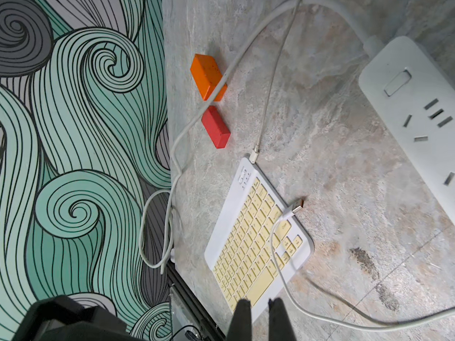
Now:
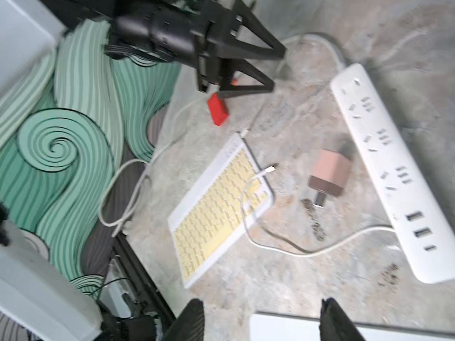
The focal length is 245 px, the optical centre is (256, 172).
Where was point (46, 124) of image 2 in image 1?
[57, 194]
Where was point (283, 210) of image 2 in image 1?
[328, 260]
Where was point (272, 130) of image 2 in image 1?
[287, 150]
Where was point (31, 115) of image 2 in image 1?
[39, 192]
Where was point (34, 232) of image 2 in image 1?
[92, 291]
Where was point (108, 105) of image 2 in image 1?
[108, 149]
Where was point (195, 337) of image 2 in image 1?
on the gripper
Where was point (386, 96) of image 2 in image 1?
out of view
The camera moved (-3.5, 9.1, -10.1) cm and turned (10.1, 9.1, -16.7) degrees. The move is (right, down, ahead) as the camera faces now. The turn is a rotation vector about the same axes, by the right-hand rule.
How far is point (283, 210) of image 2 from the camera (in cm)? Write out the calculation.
In image 1: (328, 260)
Lens distortion: small, but non-square pixels can throw off triangulation
Estimated depth ≈ 33.7 cm
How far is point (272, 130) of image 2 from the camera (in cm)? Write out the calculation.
In image 1: (287, 150)
Lens distortion: small
Corrected for the turn = (287, 150) rotated by (-10.1, -9.1, 16.7) degrees = (247, 197)
Parallax in y = 197 - 130 = 67 px
Pixels from centre = 197 - 172 = 25 px
Depth = (focal length · move down - pixels from centre · move ahead) / parallax = (245 · 9.1 - 25 · (-10.1)) / 67 = (2229.5 - (-252.5)) / 67 = 2482 / 67 = 37.0 cm
